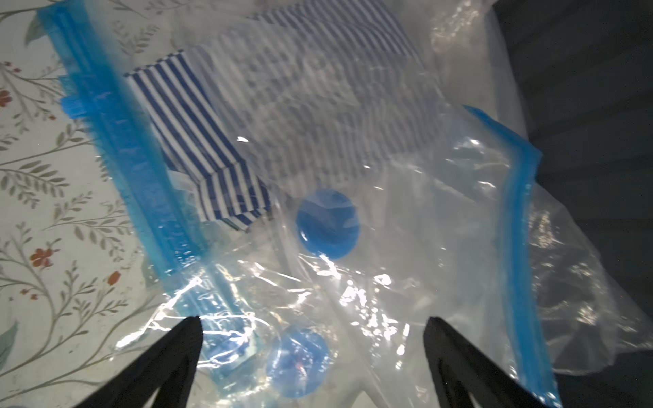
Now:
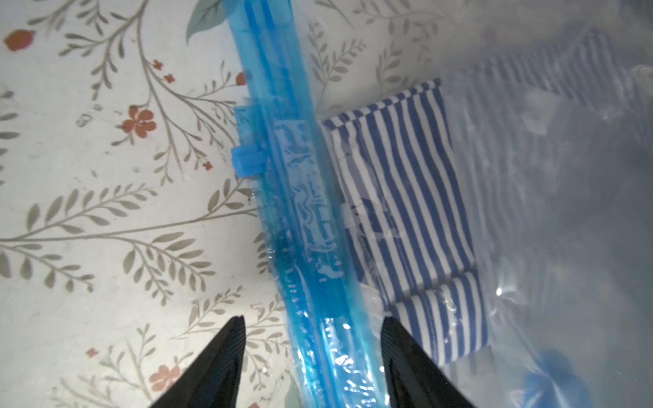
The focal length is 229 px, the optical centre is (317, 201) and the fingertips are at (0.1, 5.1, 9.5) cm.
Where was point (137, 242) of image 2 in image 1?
[8, 170]
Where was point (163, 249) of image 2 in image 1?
[28, 172]
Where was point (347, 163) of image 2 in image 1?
[144, 95]
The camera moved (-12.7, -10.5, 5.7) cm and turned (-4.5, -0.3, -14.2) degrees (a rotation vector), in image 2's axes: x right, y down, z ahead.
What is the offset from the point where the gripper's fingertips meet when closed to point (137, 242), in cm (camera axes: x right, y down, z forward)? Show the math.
Same point in image 1: (8, 170)
Lens distortion: small
Corrected for the turn = (8, 170) rotated by (4.5, 0.3, 14.2) degrees = (23, 75)
Disparity in y = 75 - 242 = -167 px
Pixels from centre = 75 - 201 = -126 px
Depth = (focal length × move down - pixels from centre × move ahead) / disparity = (229 × (-10.5) - (-126) × 5.7) / (-167) = (-2404.5 - (-718.2)) / (-167) = -1686.3 / (-167) = 10.1 cm
Right of the camera = (x - centre x) × depth / focal length = (137 - 317) × 10.1 / 229 = -7.9 cm
Down from the camera = (y - centre y) × depth / focal length = (242 - 201) × 10.1 / 229 = 1.8 cm
Offset = (right, down, depth) - fingertips = (-7.9, 1.8, 10.1) - (0.1, 5.1, 9.5) = (-8.0, -3.3, 0.6) cm
Would the fingertips close on that exact spot? no
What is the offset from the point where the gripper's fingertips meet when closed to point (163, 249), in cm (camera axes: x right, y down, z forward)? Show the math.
Same point in image 1: (28, 172)
Lens distortion: small
Corrected for the turn = (28, 172) rotated by (4.5, 0.3, 14.2) degrees = (42, 82)
Disparity in y = 82 - 249 = -167 px
Pixels from centre = 82 - 201 = -119 px
Depth = (focal length × move down - pixels from centre × move ahead) / disparity = (229 × (-10.5) - (-119) × 5.7) / (-167) = (-2404.5 - (-678.3)) / (-167) = -1726.2 / (-167) = 10.3 cm
Right of the camera ≈ -6.9 cm
Down from the camera ≈ 2.0 cm
Offset = (right, down, depth) - fingertips = (-6.9, 2.0, 10.3) - (0.1, 5.1, 9.5) = (-7.0, -3.1, 0.8) cm
Would the fingertips close on that exact spot? no
